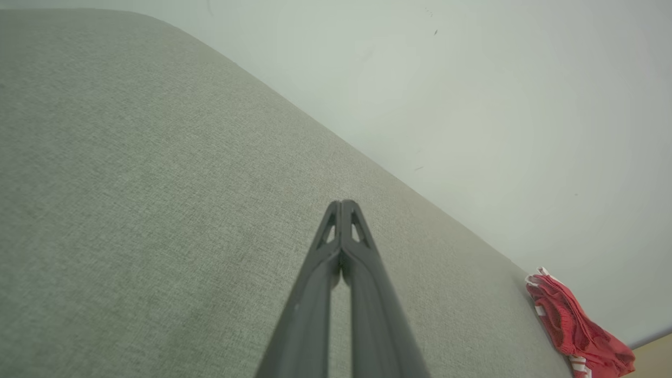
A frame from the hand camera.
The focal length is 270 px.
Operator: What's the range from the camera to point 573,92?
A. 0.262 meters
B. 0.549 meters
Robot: B
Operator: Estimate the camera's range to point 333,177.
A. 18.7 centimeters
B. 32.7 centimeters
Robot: B
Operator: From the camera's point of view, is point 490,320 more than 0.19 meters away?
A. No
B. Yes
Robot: B
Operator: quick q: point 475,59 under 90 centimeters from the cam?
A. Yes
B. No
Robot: A
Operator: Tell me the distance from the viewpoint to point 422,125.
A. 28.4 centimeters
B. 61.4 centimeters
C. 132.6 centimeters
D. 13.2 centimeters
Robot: B
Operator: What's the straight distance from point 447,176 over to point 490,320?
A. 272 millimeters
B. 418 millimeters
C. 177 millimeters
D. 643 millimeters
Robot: B
